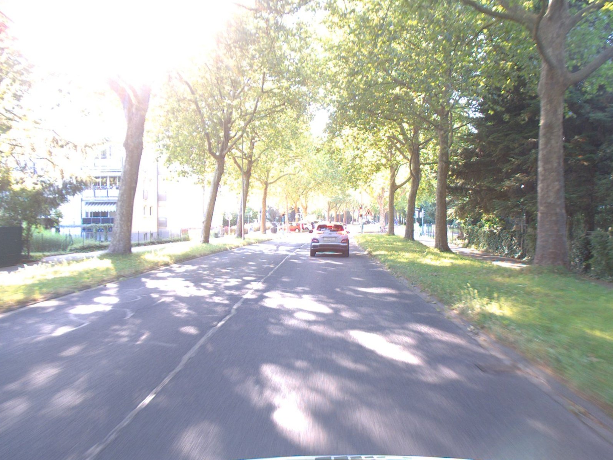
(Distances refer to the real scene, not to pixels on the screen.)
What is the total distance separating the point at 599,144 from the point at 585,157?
488 centimetres

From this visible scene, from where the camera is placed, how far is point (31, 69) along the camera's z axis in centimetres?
1786

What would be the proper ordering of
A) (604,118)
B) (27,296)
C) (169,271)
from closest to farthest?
(27,296)
(169,271)
(604,118)

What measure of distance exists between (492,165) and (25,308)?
954 inches

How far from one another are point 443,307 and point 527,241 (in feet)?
75.7

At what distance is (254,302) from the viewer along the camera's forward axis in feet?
38.2

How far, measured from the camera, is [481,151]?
35.8 meters

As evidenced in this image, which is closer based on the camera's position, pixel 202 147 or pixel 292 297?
pixel 292 297

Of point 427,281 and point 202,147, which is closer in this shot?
point 427,281

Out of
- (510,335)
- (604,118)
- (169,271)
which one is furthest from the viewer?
(604,118)

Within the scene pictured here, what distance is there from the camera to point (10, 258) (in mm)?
28283

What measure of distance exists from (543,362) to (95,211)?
56469 millimetres

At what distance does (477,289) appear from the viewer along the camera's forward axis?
12.0m

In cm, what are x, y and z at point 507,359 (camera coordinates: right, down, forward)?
(228, 140, 694)

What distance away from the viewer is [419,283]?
15.0m

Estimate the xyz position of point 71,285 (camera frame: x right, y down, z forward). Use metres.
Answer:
(-5.19, 1.17, 13.93)

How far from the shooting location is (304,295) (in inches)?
507

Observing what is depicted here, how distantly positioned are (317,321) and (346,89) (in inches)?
928

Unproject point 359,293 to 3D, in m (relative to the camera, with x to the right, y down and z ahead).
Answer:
(1.16, 1.30, 13.38)

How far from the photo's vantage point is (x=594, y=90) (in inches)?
926

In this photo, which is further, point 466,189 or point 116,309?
point 466,189

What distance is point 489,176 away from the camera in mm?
30231

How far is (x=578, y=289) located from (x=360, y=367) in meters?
6.69
